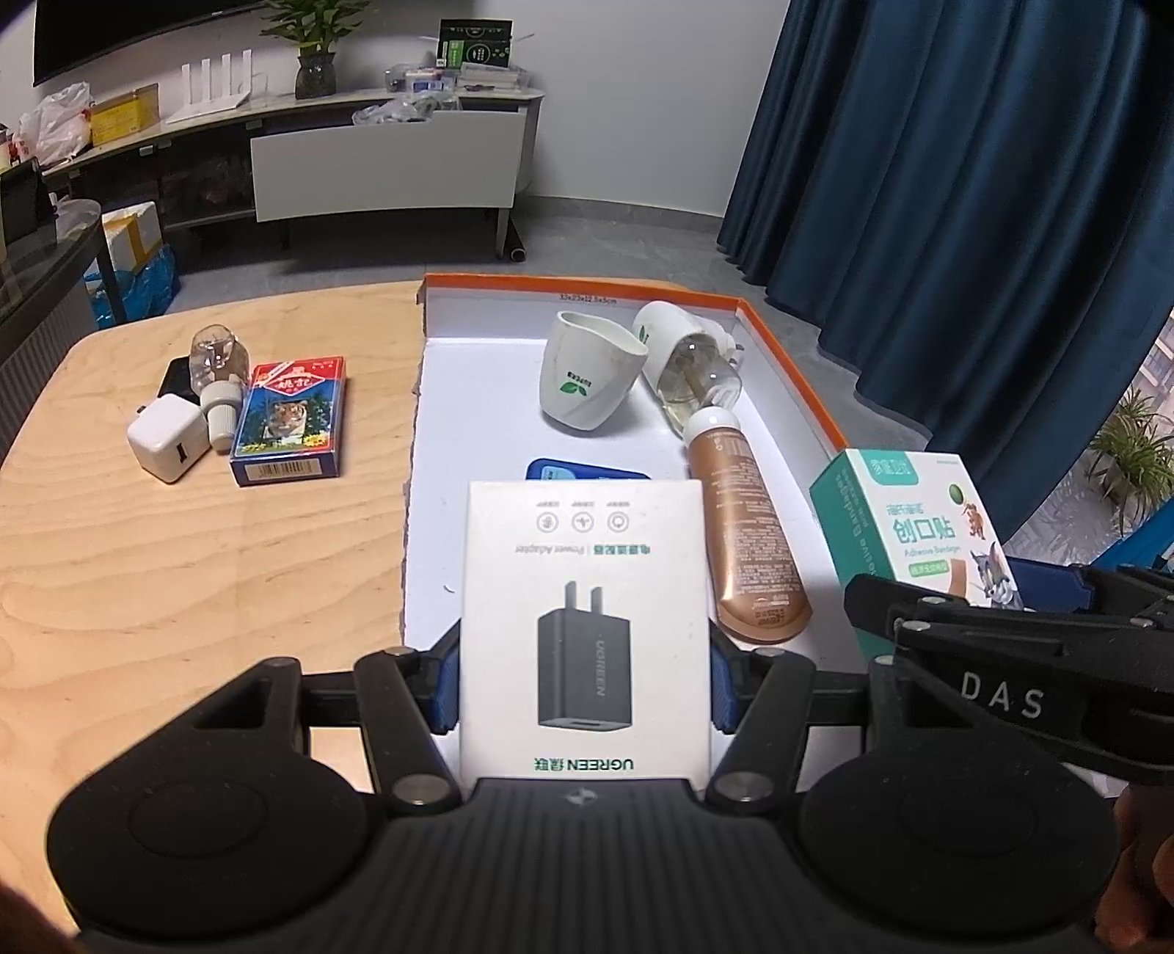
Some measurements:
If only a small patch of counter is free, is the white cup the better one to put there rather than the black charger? no
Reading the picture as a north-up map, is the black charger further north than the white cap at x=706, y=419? no
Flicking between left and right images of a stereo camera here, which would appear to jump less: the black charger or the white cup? the white cup
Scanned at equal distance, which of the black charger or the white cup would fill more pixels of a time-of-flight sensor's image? the white cup
